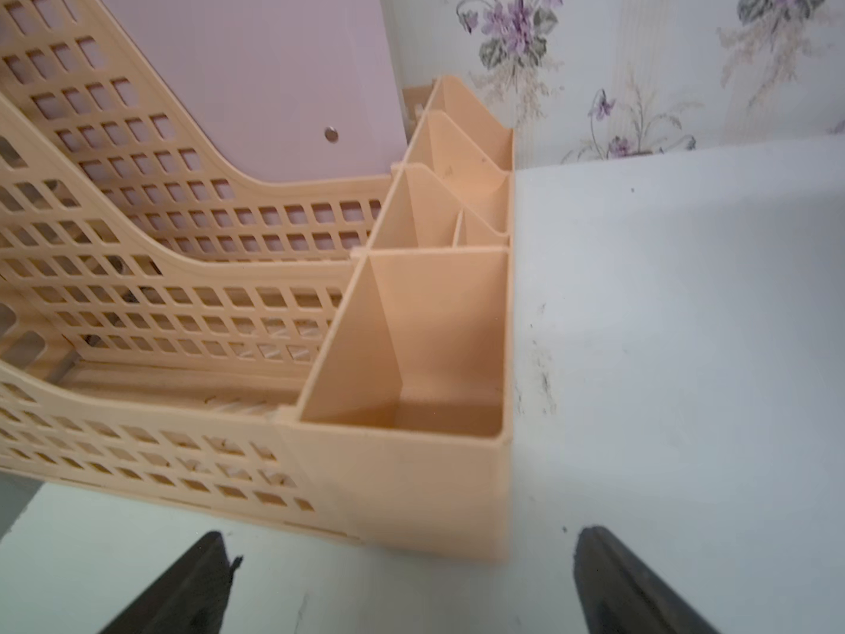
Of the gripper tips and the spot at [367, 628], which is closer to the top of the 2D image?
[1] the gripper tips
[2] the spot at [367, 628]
1
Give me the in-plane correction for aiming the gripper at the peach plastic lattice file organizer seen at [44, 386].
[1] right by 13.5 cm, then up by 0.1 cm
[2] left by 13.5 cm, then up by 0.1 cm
2
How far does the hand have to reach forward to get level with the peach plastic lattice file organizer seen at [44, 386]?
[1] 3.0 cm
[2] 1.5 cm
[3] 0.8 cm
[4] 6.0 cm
4
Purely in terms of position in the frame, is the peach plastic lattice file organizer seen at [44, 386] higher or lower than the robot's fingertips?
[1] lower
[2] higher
2
